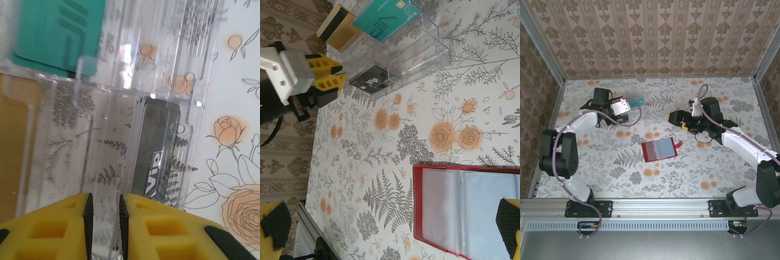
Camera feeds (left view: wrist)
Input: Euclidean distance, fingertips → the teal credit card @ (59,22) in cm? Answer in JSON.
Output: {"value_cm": 8.9}
